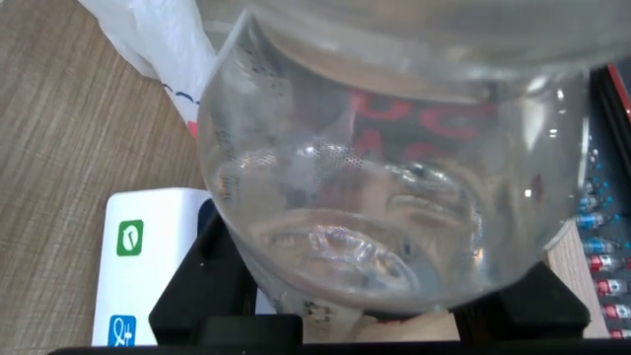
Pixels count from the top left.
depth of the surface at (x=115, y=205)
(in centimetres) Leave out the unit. 16.7
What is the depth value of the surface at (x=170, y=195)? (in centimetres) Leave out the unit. 16.3
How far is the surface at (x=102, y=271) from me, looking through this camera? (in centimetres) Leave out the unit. 16.2
